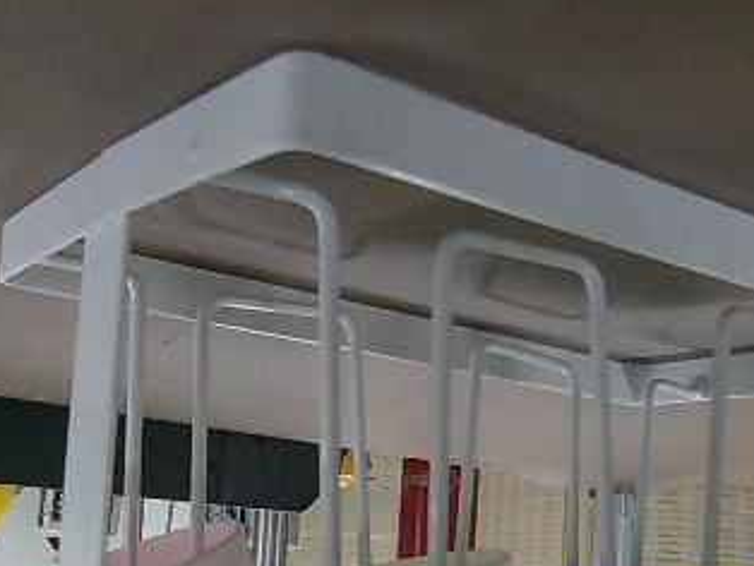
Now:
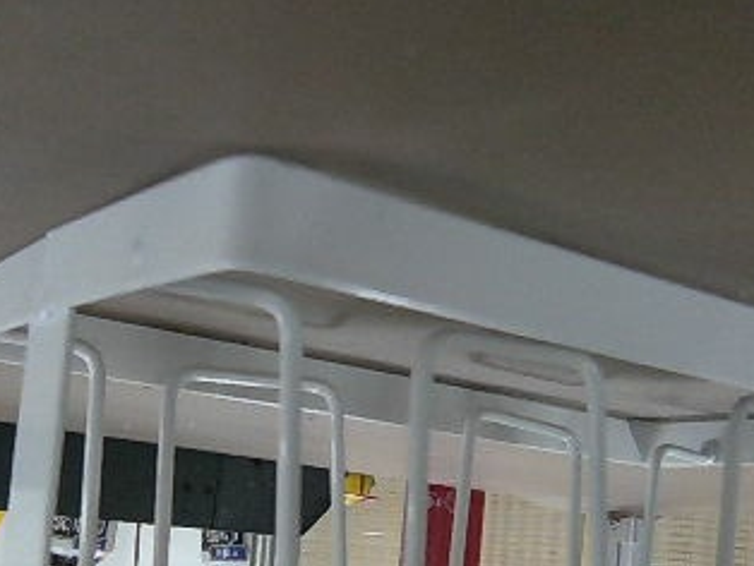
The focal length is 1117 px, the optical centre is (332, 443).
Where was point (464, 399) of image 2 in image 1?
[470, 336]
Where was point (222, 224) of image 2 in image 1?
[276, 111]
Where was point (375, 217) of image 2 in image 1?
[408, 109]
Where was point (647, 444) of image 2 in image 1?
[639, 382]
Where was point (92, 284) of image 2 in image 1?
[151, 186]
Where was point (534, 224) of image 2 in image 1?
[544, 120]
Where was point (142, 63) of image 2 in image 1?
out of view
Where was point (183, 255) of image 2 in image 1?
[241, 144]
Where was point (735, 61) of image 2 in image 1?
out of view
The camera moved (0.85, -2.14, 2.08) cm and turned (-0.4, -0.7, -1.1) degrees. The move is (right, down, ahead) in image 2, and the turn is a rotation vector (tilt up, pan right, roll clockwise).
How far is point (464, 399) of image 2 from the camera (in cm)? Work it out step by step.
Same point in image 1: (470, 336)
Lens distortion: small
With the camera's turn undone = (470, 336) rotated by (0.4, 0.7, 1.1) degrees = (486, 331)
Parallax in y = 331 - 399 = -68 px
Pixels from centre = 331 - 443 = -112 px
Depth = (focal length · move down - pixels from centre · move ahead) / parallax = (1117 · (-2.14) - (-112) · 2.08) / (-68) = (-2390.38 - (-232.96)) / (-68) = -2157.42 / (-68) = 31.7 cm
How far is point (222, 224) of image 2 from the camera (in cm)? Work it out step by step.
Same point in image 1: (276, 111)
Lens distortion: small
With the camera's turn undone = (276, 111) rotated by (0.4, 0.7, 1.1) degrees = (296, 102)
Parallax in y = 102 - 224 = -122 px
Pixels from centre = 102 - 443 = -341 px
Depth = (focal length · move down - pixels from centre · move ahead) / parallax = (1117 · (-2.14) - (-341) · 2.08) / (-122) = (-2390.38 - (-709.28)) / (-122) = -1681.1 / (-122) = 13.8 cm
